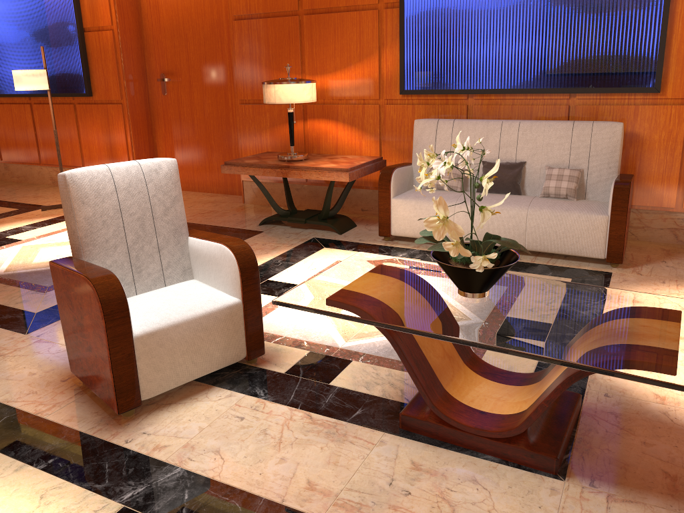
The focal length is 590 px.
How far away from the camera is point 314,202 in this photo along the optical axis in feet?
19.4

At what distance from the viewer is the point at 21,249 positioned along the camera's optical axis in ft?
16.0

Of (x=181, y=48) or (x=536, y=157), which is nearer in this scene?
(x=536, y=157)

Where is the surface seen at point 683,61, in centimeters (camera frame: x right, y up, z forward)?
(240, 120, 416)

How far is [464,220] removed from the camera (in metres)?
4.41

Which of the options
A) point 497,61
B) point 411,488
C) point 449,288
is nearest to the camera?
point 411,488

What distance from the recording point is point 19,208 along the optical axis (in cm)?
642

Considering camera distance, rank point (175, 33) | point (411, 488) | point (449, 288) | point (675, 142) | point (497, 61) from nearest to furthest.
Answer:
1. point (411, 488)
2. point (449, 288)
3. point (675, 142)
4. point (497, 61)
5. point (175, 33)

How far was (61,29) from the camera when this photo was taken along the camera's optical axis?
6800mm

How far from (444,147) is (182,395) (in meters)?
3.04

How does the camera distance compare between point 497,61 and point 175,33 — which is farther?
point 175,33

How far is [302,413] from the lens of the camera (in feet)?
7.96

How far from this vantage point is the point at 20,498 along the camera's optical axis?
198 centimetres

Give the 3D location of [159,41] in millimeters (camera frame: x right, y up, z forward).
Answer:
(-2067, 2170, 6721)

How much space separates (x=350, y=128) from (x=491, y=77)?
1.38 meters

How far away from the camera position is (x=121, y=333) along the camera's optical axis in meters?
2.32

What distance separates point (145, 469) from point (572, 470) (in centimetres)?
150

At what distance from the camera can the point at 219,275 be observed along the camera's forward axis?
2.79m

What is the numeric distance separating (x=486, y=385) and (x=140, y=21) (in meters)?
6.06

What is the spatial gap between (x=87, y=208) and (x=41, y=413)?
0.89 meters

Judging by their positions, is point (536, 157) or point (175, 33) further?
point (175, 33)

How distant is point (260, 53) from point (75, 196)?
3541 mm

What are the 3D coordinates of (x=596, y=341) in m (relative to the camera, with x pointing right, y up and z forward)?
(0.81, -0.35, 1.90)
